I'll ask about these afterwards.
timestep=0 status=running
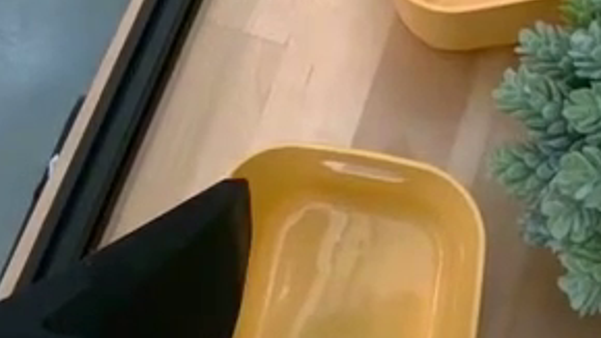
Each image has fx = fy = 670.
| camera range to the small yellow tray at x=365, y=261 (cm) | 31 |
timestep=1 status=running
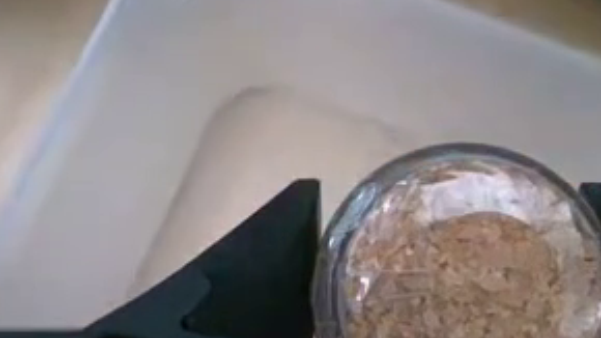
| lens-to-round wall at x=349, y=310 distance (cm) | 8 |
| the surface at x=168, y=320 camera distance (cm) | 7 |
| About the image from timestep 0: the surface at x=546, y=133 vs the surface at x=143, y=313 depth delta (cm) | 14 |
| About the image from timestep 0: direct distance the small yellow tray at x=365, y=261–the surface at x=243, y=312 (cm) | 6 |
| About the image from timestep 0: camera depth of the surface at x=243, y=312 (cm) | 30 |
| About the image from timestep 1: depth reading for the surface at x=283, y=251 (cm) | 8 |
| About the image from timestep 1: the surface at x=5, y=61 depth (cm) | 19 |
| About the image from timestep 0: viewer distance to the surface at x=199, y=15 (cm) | 35 |
